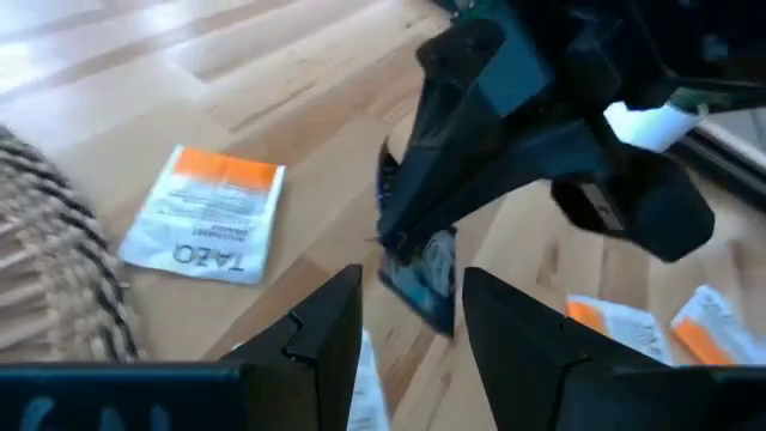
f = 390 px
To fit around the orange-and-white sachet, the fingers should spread 6.6 cm.
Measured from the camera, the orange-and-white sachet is 20.6 cm away.
